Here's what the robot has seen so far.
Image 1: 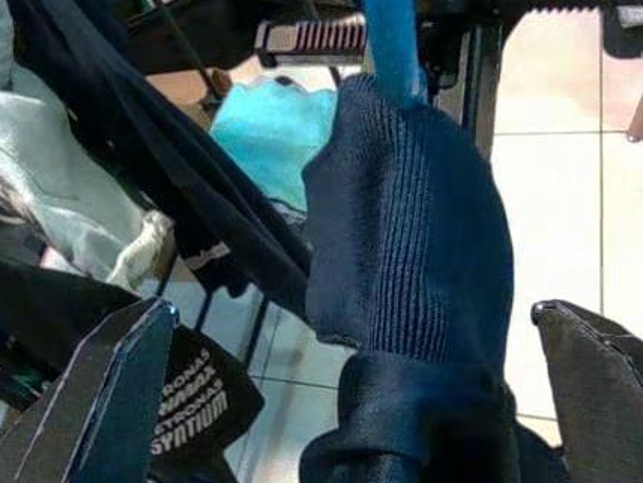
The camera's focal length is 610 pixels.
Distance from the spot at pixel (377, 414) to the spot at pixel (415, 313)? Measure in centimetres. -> Straight-line distance, the spot at pixel (415, 313) to the spot at pixel (377, 414): 2.5 cm.
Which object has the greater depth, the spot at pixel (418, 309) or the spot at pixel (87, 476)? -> From the camera's viewpoint, the farther of the spot at pixel (418, 309) and the spot at pixel (87, 476) is the spot at pixel (418, 309).
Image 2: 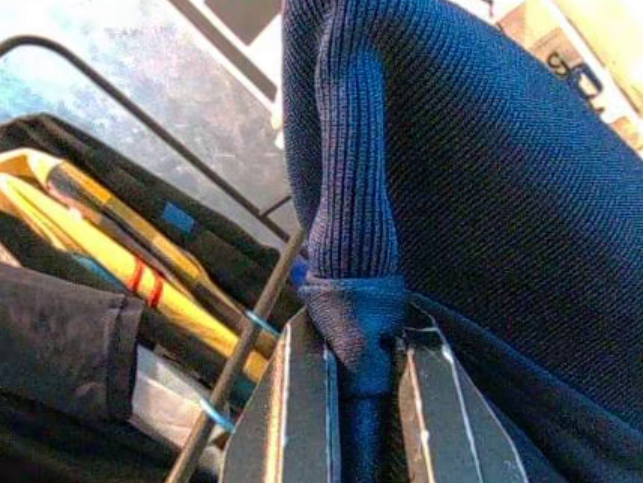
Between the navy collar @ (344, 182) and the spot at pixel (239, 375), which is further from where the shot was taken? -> From the camera's viewpoint, the farther of the spot at pixel (239, 375) and the navy collar @ (344, 182) is the spot at pixel (239, 375).
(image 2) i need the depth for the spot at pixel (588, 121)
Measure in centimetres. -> From where the picture was taken, the spot at pixel (588, 121) is about 10.0 cm away.
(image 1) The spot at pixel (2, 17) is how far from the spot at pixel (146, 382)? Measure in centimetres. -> The distance of the spot at pixel (146, 382) from the spot at pixel (2, 17) is about 45.5 cm.
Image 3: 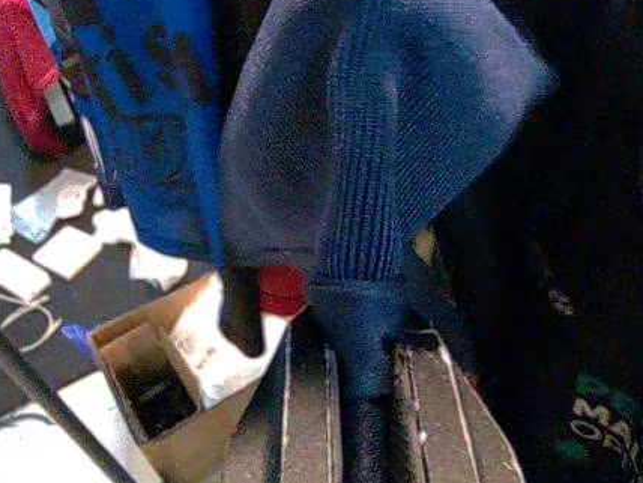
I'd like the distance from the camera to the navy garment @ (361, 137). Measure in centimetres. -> Seen from the camera, the navy garment @ (361, 137) lies at a depth of 8.9 cm.
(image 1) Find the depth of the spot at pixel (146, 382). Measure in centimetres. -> The camera is separated from the spot at pixel (146, 382) by 9.0 cm.
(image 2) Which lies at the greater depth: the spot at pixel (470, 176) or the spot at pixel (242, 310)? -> Between the spot at pixel (470, 176) and the spot at pixel (242, 310), the more distant from the lens is the spot at pixel (242, 310).
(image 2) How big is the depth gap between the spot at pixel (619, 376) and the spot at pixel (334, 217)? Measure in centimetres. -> Seen from the camera, the spot at pixel (619, 376) lies further off than the spot at pixel (334, 217) by about 2.5 cm.
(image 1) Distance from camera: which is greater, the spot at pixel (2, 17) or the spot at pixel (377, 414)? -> Checking the spot at pixel (2, 17) against the spot at pixel (377, 414), the farther from the camera turns out to be the spot at pixel (2, 17).
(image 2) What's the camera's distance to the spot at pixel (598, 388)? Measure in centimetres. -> Along the camera's viewing axis, the spot at pixel (598, 388) is 10.9 cm out.
